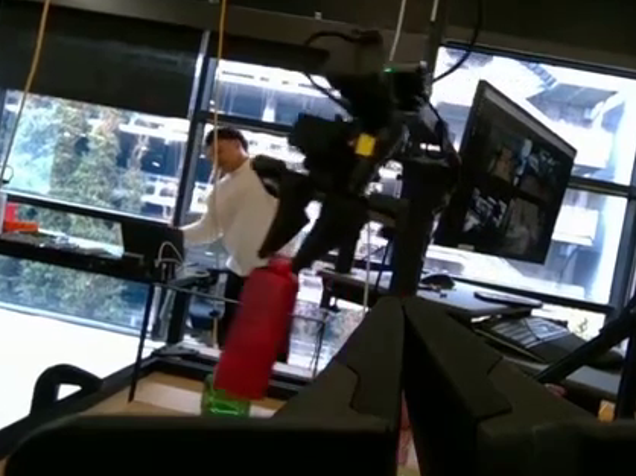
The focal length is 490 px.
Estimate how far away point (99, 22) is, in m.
3.241
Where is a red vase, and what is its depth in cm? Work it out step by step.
Pixel: (259, 329)
Opposite edges: (236, 398), (285, 257)
Size in the image = sqrt((285 - 236)^2 + (398 - 257)^2) = 149 px
Real size ≈ 13.9 cm
Depth = focal length * real size / size in the image = 490 * 13.9 / 149 = 45.7 cm
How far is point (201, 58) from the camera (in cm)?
324.2
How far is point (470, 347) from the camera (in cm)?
7.8
